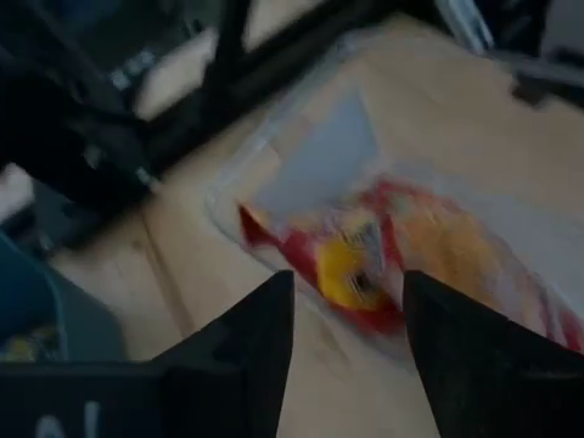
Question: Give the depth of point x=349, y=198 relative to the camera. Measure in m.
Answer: 0.296

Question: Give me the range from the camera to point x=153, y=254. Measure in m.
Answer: 0.347

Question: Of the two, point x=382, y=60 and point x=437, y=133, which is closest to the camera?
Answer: point x=437, y=133

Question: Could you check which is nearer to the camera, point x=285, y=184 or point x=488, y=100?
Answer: point x=285, y=184

